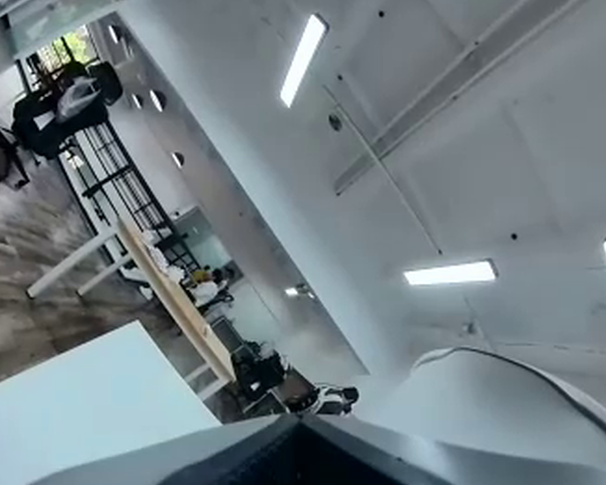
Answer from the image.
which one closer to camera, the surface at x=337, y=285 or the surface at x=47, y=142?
The surface at x=47, y=142
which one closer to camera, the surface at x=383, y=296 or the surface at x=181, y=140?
The surface at x=383, y=296
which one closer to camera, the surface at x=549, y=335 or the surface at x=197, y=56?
The surface at x=549, y=335
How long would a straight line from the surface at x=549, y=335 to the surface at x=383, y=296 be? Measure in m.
2.35m
